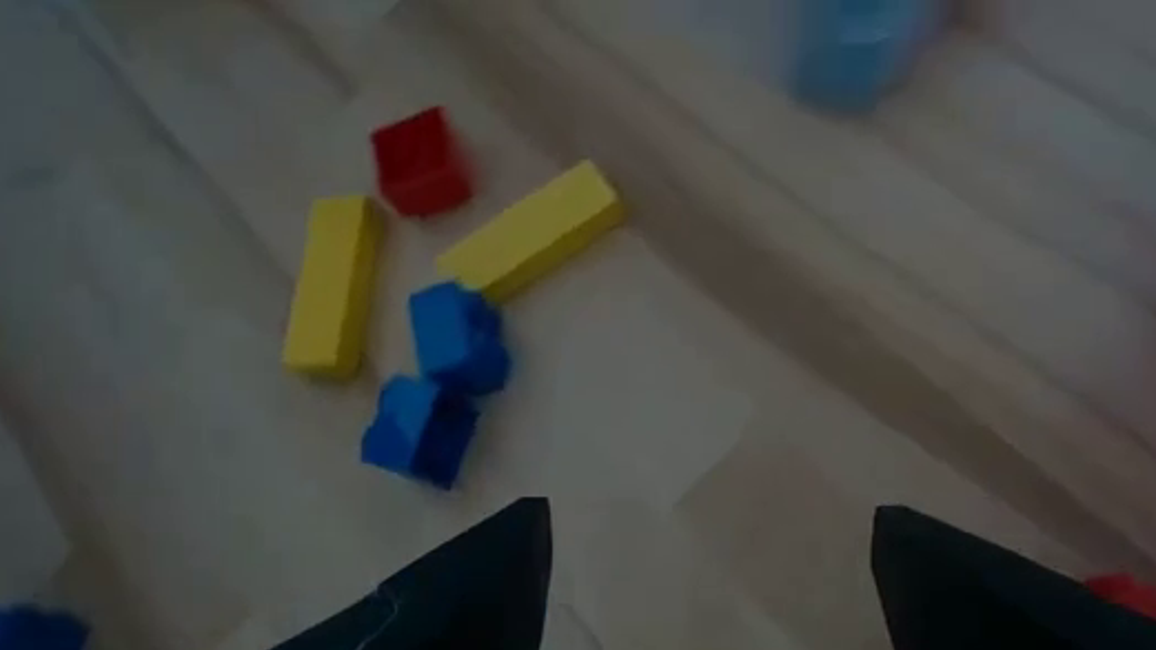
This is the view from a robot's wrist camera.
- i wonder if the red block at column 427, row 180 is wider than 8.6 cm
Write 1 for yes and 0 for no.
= 0
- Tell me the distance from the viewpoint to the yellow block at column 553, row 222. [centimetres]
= 27.1
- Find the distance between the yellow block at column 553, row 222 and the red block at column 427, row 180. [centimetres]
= 5.5
